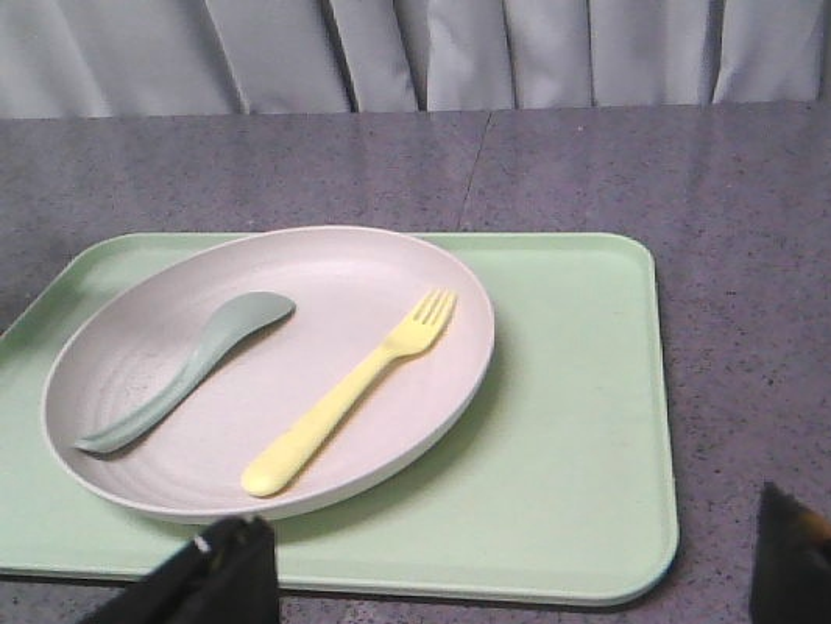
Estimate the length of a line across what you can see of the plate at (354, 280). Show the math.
True size ≈ 21.7 cm
Opposite edges: (52, 448), (490, 302)
Apparent size = √((490 − 52)² + (448 − 302)²) = 462 px
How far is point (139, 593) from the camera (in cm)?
9.0
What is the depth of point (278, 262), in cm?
47.5
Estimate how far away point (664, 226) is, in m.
0.516
